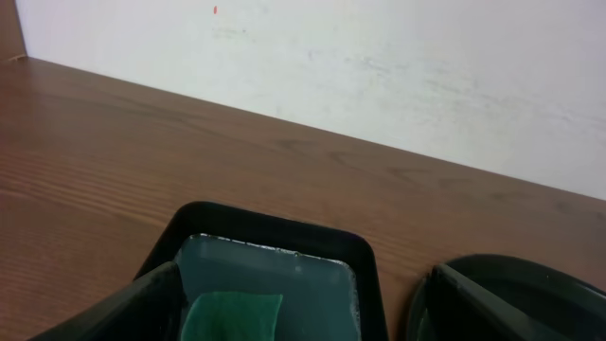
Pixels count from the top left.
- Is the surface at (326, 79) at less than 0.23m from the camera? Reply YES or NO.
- NO
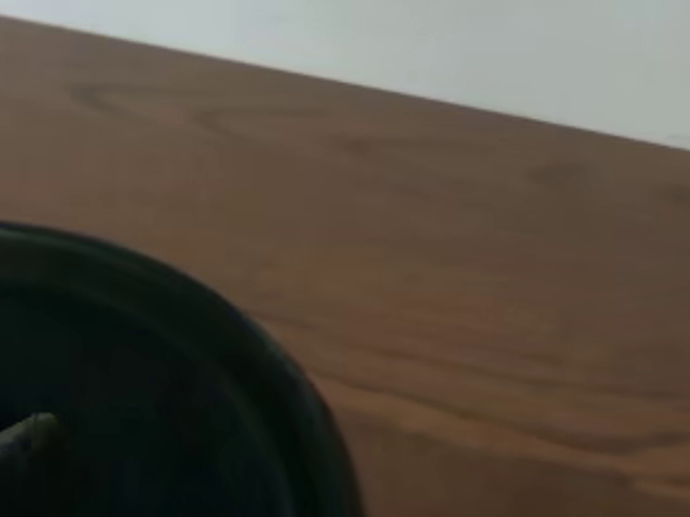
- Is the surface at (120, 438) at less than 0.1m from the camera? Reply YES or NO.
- NO
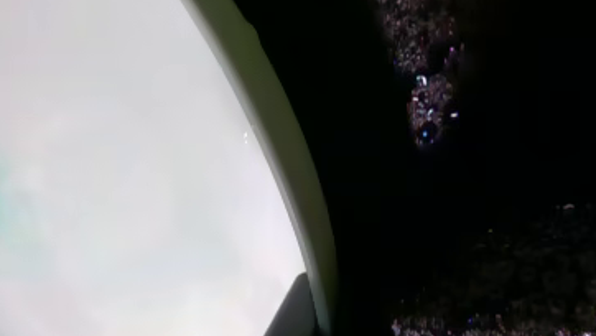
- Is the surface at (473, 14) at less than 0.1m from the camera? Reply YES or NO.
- YES
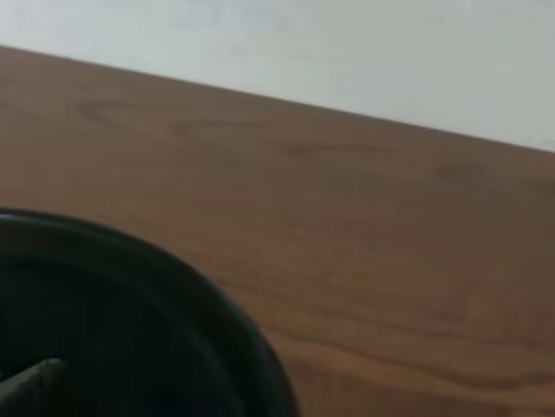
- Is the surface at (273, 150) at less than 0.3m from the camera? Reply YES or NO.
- NO
